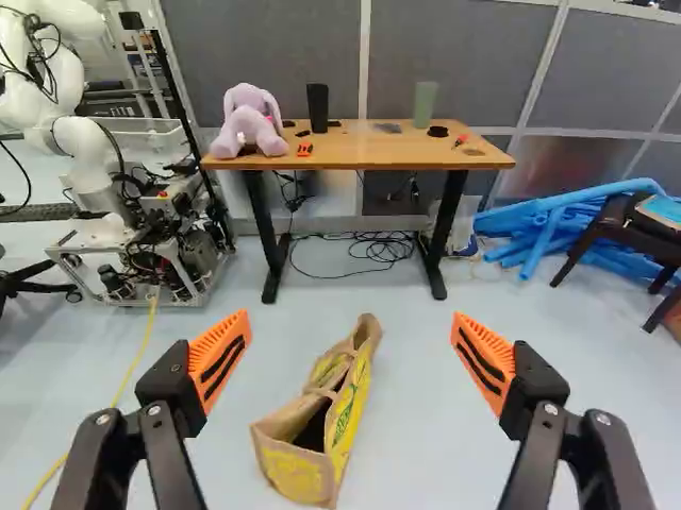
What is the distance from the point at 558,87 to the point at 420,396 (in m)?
1.61

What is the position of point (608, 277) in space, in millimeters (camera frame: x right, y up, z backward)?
(1463, -75, -1424)

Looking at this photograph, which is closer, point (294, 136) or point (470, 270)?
point (294, 136)

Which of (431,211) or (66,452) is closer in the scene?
(66,452)

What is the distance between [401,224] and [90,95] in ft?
12.19

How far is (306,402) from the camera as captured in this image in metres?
0.67

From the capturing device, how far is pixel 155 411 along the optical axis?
103mm

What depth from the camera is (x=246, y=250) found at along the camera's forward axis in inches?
62.72

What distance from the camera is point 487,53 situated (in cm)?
115.0

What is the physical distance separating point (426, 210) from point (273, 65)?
112.6 centimetres

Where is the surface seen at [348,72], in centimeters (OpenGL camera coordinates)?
(-1.0, 90.4, -119.6)

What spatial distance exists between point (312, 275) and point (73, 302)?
1.20m

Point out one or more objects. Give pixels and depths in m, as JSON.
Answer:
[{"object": "floor", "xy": [404, 362], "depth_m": 1.047}, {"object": "green cup", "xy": [426, 103], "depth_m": 1.136}, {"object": "tall black cup", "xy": [317, 106], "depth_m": 0.994}, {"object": "table", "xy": [372, 156], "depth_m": 0.867}, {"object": "purple plush toy", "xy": [247, 119], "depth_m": 0.796}, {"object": "bag", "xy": [350, 415], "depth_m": 0.744}]

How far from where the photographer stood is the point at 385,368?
40.52 inches

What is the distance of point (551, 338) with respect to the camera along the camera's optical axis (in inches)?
44.62

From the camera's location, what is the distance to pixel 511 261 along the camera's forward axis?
4.855 ft

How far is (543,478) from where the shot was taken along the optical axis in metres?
0.08
